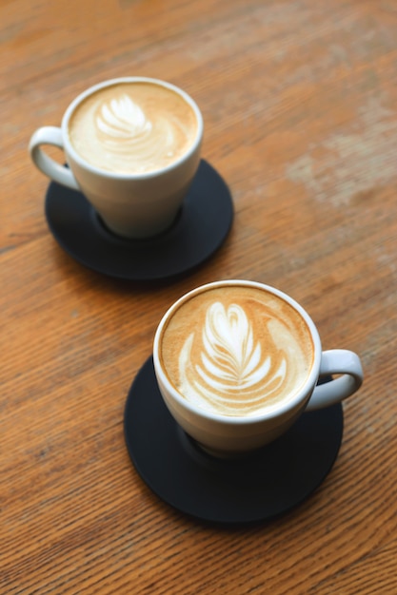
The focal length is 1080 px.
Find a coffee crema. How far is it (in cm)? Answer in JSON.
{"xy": [236, 350], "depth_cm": 64.3}
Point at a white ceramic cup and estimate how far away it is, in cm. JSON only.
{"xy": [271, 416], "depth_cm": 61.0}
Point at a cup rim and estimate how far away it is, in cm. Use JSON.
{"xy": [269, 411], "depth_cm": 61.8}
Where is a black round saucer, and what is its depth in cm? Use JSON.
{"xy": [227, 477], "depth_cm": 66.5}
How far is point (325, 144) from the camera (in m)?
0.86
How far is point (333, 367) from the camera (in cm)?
63.7
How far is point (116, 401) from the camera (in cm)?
71.1
